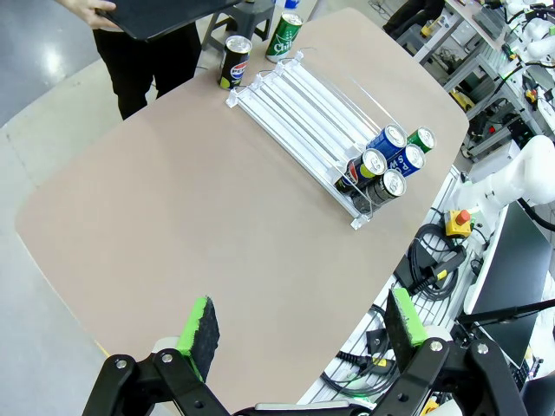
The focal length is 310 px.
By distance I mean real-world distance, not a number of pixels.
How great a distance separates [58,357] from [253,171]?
120.9 cm

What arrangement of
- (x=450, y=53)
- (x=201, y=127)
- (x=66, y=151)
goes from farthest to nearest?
(x=450, y=53) > (x=66, y=151) > (x=201, y=127)

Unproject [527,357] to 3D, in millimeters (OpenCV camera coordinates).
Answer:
(928, 540, 799)

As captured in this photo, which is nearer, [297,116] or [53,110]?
[297,116]

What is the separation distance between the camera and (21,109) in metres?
1.279

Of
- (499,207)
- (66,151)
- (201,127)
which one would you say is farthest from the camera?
(66,151)

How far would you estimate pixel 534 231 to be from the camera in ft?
3.282

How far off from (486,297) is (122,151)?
1.056m

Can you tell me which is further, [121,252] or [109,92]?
[109,92]

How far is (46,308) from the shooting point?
1.058 m

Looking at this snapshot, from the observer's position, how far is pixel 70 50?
1486 mm

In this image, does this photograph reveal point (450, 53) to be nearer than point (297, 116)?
No

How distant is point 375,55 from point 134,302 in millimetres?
920

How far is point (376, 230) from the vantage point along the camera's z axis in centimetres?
64.8

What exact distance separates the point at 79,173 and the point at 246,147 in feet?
1.068

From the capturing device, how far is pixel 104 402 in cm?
7.4

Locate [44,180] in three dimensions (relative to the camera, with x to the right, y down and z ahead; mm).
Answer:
(-1133, -152, 1231)

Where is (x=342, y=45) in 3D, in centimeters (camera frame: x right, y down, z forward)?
(19.4, -49.0, 82.3)

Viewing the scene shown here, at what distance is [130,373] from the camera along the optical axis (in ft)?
0.284

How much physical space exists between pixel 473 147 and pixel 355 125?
2037 millimetres

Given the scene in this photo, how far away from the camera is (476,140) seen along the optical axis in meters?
2.163

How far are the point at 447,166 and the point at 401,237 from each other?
12.17 inches

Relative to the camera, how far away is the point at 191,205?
0.537 metres
